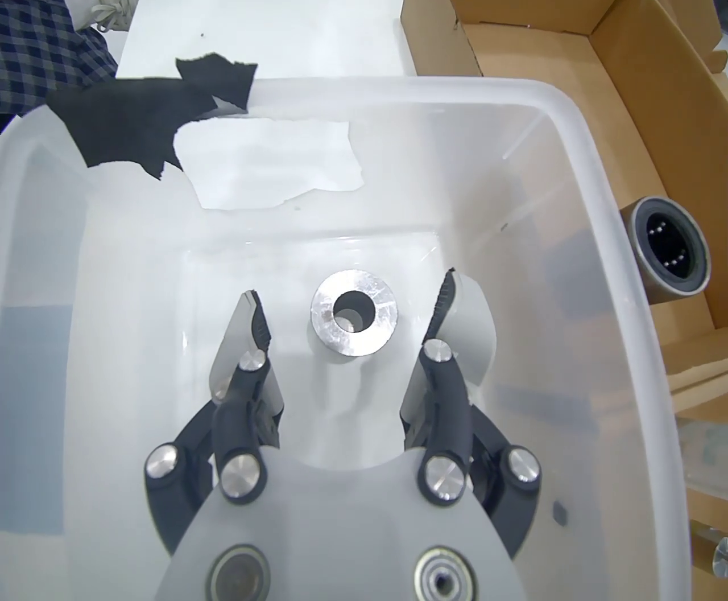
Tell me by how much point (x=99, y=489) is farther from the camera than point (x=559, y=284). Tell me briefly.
About 3.7 centimetres.
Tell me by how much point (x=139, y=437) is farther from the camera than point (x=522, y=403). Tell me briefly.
About 2.2 centimetres.
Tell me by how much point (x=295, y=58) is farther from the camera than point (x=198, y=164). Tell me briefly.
About 10.8 centimetres.
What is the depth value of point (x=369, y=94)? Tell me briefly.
Maybe 8.9 centimetres.
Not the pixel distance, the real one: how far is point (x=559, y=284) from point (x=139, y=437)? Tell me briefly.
I get 21.6 centimetres.
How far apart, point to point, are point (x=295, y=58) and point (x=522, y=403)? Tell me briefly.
I get 29.0 centimetres.
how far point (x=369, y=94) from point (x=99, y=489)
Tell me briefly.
~22.7 centimetres
